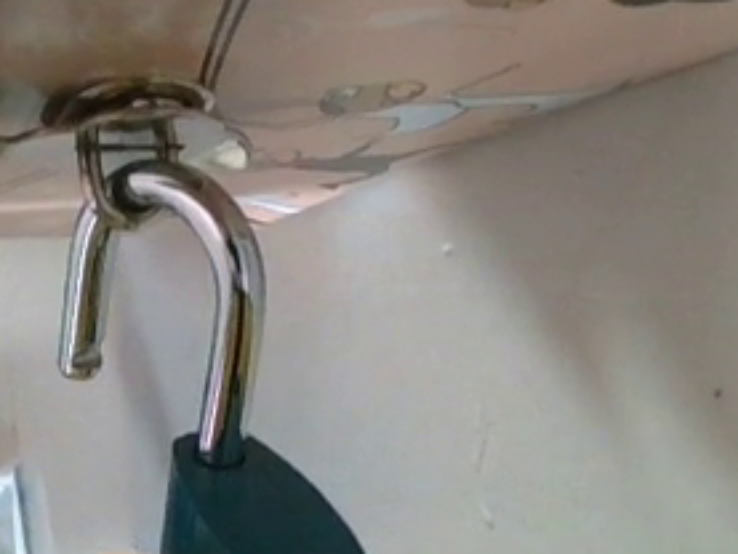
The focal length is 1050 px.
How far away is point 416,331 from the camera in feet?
0.510

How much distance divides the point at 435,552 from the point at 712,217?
0.229 ft

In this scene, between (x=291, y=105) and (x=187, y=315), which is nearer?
(x=291, y=105)

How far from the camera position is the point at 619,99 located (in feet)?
0.385

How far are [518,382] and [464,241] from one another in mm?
21

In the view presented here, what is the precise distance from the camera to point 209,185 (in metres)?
0.090

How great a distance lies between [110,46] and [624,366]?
0.070 meters

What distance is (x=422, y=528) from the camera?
15.6 cm

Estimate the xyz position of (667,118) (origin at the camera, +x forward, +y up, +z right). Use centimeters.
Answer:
(11.2, 1.7, 3.1)

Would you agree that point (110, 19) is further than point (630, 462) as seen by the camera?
No

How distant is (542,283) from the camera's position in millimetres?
131

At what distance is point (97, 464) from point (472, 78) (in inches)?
10.05

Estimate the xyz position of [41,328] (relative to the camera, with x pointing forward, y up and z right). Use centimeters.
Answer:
(38.9, -2.0, -12.4)

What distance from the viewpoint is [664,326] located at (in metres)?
0.113

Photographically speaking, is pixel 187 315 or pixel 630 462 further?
pixel 187 315

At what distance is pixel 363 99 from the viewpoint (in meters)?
0.099

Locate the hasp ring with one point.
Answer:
(94, 171)

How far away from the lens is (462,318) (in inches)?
5.74
